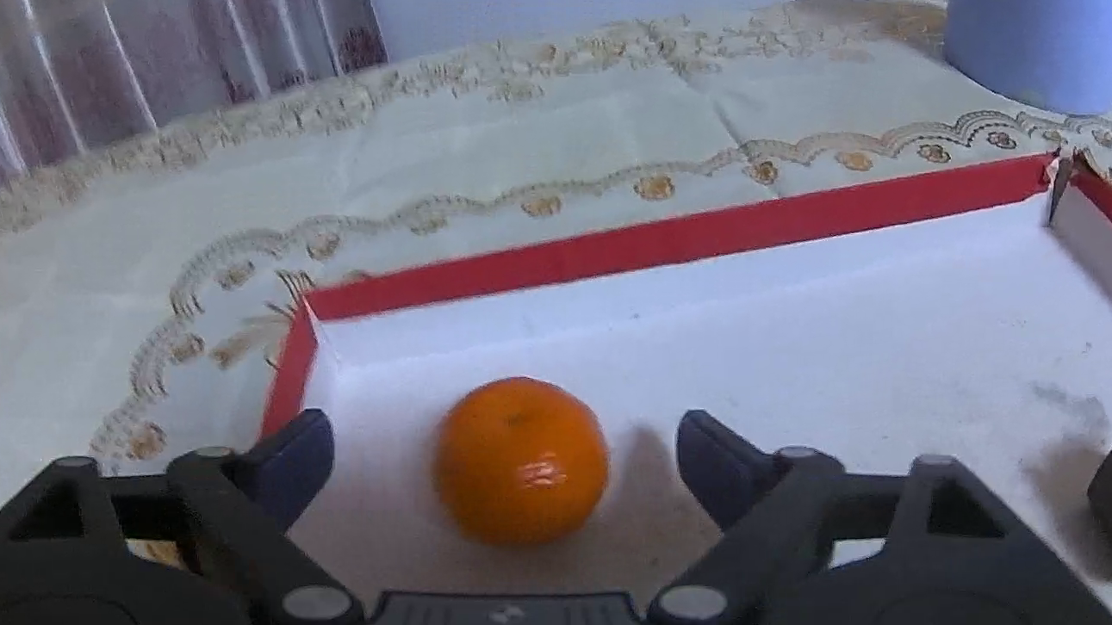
(1) Which side of the photo is the blue electric kettle on, right or left?
Solution: right
(2) From the camera's view, would pushing the blue electric kettle on its right side make it slide toward the orange @ <522, 449>?
Solution: yes
